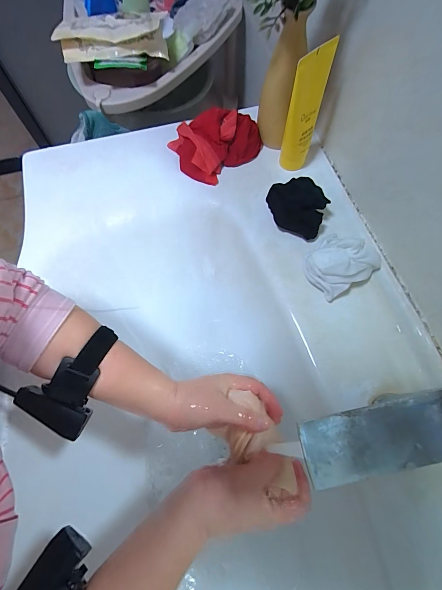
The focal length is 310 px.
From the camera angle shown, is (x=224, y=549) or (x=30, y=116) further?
(x=30, y=116)

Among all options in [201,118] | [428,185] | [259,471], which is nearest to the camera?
[259,471]

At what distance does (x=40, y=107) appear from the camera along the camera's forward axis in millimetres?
1304

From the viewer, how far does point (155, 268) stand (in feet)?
1.49

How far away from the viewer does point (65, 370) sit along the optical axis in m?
0.28

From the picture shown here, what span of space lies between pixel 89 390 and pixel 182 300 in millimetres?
201

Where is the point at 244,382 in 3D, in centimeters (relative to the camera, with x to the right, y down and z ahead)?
(2.6, 9.5, 33.3)

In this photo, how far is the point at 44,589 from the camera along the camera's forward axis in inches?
9.28

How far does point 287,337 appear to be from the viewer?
40.8 cm

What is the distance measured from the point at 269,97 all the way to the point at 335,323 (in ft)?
1.03

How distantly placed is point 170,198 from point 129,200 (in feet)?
0.20

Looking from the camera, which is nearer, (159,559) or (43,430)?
(159,559)

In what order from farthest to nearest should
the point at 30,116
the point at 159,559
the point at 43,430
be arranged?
the point at 30,116 → the point at 43,430 → the point at 159,559

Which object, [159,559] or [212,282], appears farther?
[212,282]

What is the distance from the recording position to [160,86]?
531mm

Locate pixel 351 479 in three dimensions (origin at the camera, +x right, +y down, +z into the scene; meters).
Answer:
(0.080, 0.113, 0.188)

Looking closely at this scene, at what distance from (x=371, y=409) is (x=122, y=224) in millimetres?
390

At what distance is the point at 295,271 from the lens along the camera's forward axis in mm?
396

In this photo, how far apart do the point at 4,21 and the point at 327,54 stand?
134.2 cm

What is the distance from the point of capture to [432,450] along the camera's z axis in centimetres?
19.2

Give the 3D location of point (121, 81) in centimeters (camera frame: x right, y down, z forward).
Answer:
(-16.5, -35.5, 50.9)

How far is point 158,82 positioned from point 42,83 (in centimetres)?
103.6

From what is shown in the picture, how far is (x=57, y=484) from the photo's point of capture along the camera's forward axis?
35.7 cm
